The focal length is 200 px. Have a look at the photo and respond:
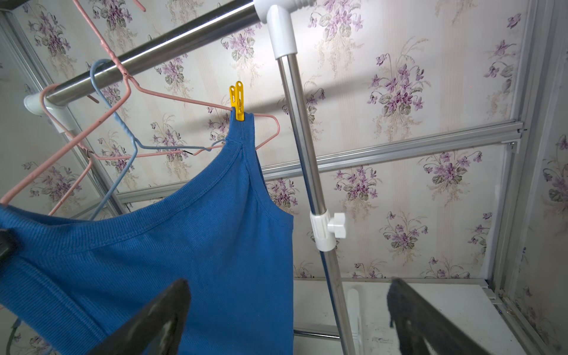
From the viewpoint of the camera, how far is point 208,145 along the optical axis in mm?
619

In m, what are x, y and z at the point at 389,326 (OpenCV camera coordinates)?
(0.258, 0.348, 0.496)

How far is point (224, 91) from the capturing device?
54.7cm

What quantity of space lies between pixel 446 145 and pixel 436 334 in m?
0.480

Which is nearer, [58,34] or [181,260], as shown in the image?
[181,260]

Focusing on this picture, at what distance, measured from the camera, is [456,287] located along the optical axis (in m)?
0.537

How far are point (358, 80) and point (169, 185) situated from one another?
0.665m

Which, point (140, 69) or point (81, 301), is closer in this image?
point (81, 301)

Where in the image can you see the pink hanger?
(278, 126)

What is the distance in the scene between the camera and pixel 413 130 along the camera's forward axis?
46.8 centimetres

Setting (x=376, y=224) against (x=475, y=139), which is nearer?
(x=475, y=139)

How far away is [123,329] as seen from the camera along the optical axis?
0.215 feet

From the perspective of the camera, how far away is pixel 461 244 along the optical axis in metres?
0.542

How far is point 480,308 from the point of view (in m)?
0.482

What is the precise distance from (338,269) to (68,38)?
899mm

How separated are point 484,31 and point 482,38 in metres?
0.011

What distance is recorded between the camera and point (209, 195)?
0.822ft

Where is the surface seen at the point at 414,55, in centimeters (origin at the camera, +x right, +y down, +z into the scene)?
(26.7, -23.3, 41.3)
